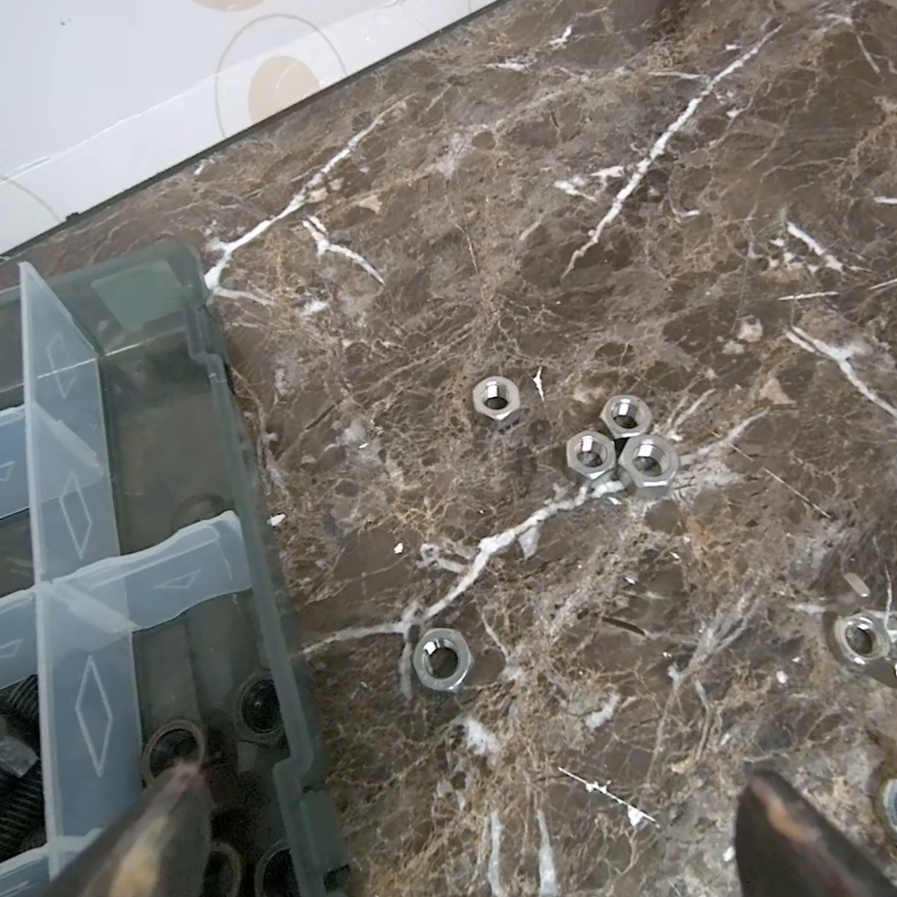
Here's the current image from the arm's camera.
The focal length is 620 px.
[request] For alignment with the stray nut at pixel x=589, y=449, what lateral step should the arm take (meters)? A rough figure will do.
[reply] right: 0.05 meters
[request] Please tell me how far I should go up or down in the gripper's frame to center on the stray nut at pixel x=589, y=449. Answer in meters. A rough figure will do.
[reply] down: 0.04 meters
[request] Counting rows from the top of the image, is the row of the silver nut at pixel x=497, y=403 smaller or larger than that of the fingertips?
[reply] smaller
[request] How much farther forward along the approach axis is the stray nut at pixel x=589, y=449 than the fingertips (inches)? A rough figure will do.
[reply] 7 inches
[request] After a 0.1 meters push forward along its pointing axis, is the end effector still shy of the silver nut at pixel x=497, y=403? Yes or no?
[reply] yes
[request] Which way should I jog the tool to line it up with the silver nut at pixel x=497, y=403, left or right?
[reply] right
